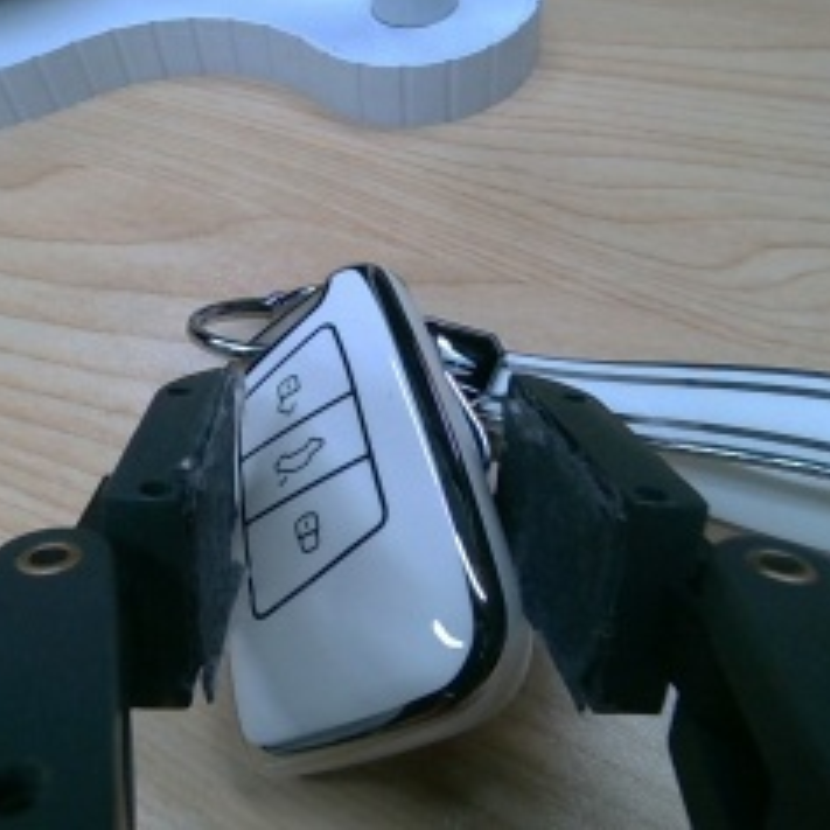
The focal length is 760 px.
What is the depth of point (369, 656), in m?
0.089
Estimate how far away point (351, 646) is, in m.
0.091
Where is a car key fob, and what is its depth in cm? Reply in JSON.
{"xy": [376, 646], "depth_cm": 8.8}
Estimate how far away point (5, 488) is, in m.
0.136
